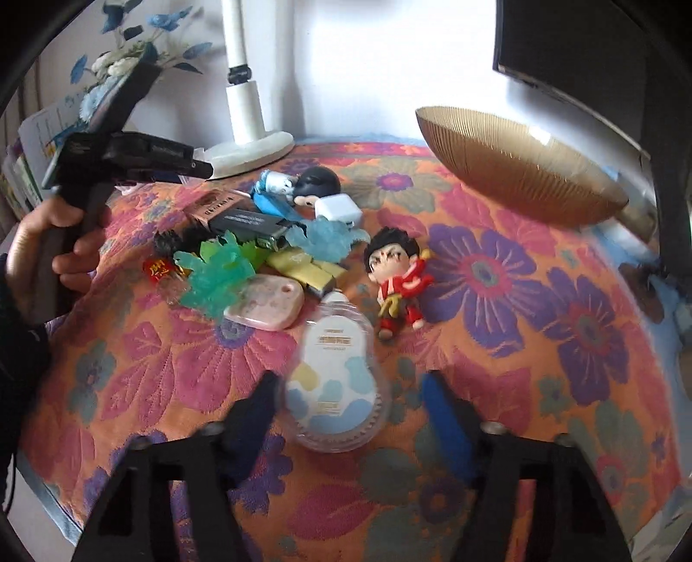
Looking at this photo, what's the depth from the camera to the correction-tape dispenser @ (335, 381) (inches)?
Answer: roughly 4.1 in
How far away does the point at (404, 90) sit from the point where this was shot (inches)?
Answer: roughly 12.6 in
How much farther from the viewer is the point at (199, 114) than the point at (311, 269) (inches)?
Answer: roughly 7.3 in
